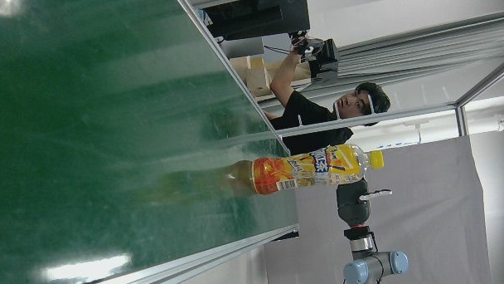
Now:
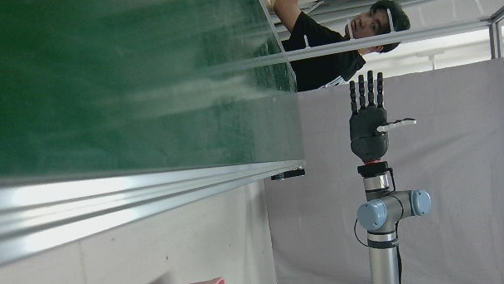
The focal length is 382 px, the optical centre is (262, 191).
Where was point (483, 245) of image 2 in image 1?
out of view
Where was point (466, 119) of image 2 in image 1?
[440, 187]
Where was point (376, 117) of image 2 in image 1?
[359, 188]
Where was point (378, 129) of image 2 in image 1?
[360, 198]
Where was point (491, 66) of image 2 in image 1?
[459, 143]
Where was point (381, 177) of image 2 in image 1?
[365, 239]
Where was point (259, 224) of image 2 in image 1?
[258, 281]
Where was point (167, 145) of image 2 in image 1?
[206, 236]
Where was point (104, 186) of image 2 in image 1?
[184, 260]
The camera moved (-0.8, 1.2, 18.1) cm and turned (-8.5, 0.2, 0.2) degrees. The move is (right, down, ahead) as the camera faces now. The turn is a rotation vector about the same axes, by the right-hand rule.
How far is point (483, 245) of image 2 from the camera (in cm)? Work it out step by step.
In image 1: out of view, so can't triangulate
Depth ≈ 142.5 cm
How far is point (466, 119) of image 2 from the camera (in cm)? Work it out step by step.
In image 1: (440, 187)
Lens distortion: small
Without the rotation = (440, 187) rotated by (8.5, -0.2, -0.2) degrees = (441, 129)
Shift in x = 441 - 466 = -25 px
Pixels from centre = 441 - 262 = 179 px
Depth = (focal length × move right - pixels from centre × move ahead) / shift = (382 × (-0.8) - 179 × 18.1) / (-25) = (-305.6 - 3239.9) / (-25) = -3545.5 / (-25) = 141.8 cm
